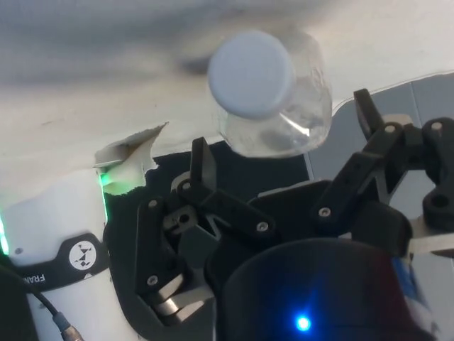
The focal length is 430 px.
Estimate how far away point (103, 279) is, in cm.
58.4
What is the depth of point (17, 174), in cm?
47.3
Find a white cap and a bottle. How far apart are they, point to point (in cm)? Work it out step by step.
White cap: at (251, 71), depth ≈ 16.1 cm
Bottle: at (273, 108), depth ≈ 16.2 cm
Gap in the image plane ≈ 1.6 cm
Depth gap = 16.2 − 16.1 = 0.1 cm
Straight-line distance = √(gap in the image plane² + depth gap²) = √(1.6² + 0.1²) = 1.6 cm
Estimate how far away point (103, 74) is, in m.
0.22
